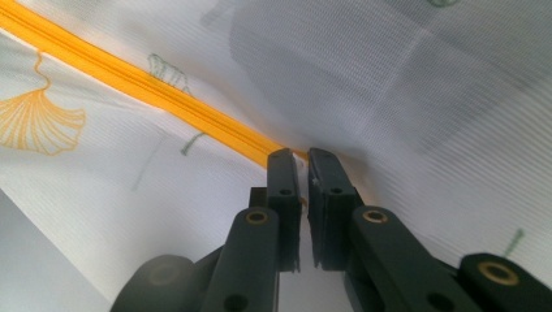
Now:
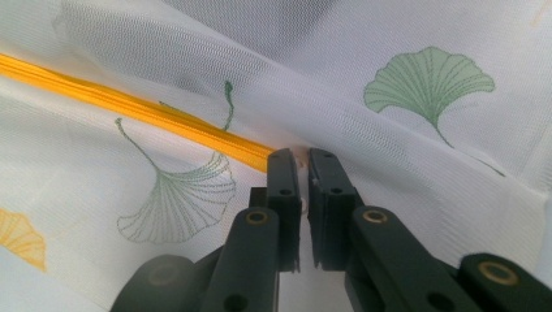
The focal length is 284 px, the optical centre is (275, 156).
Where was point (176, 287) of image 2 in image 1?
on the gripper
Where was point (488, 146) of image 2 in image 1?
out of view
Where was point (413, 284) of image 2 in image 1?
on the gripper
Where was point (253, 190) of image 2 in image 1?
on the gripper
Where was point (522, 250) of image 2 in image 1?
out of view
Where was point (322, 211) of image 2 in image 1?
on the gripper
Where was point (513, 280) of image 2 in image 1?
on the gripper
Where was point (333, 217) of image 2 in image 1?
on the gripper
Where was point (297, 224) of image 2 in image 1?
on the gripper
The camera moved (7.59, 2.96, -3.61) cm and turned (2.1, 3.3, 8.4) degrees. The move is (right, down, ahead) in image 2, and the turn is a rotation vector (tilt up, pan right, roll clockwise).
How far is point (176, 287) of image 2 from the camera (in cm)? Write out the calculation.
Same point in image 1: it moves with the camera, so can't triangulate
Depth by eye ≈ 5.4 cm
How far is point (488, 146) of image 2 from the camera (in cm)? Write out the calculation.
Same point in image 1: out of view, so can't triangulate
Depth by eye ≈ 10.6 cm
